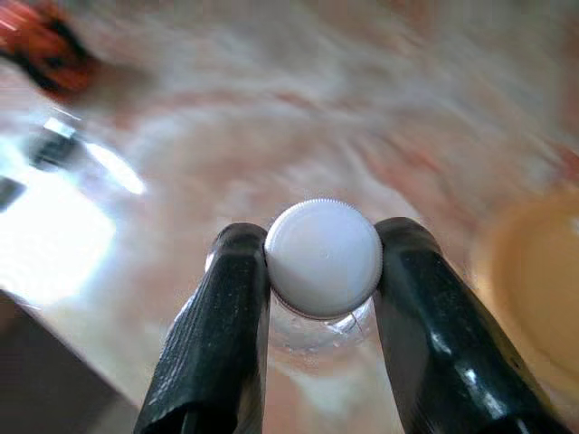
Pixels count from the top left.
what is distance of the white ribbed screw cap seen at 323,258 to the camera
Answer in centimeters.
8.5 centimeters
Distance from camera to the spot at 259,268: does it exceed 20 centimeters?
no
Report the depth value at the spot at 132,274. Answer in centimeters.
31.1 centimeters
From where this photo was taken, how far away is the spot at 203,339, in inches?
2.3 inches
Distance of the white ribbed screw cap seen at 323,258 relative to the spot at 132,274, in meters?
0.271 meters
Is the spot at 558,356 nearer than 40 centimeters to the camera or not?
yes
